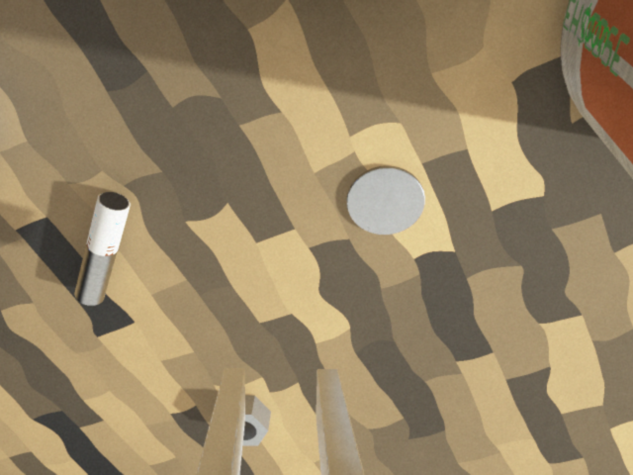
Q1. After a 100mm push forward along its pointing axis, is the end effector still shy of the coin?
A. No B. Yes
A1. A

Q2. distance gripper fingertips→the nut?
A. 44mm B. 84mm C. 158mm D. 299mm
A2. B

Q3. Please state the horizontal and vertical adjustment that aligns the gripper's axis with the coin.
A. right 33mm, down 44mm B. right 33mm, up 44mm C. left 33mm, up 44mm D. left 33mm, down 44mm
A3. B

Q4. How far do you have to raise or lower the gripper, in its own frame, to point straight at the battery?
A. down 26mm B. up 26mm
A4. B

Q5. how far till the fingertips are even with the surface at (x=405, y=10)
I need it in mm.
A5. 26mm

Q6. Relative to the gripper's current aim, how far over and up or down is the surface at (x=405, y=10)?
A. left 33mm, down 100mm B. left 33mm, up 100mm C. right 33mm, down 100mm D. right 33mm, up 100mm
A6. D

